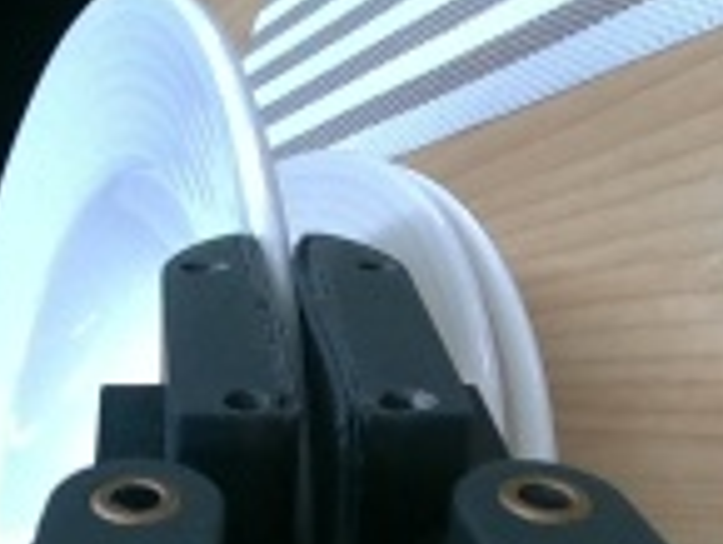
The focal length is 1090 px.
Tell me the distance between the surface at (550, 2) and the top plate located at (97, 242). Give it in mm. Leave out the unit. 124
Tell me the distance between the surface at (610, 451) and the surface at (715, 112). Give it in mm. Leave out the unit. 65
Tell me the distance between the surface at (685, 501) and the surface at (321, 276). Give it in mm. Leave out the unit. 100
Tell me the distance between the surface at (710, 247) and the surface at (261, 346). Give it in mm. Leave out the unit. 127
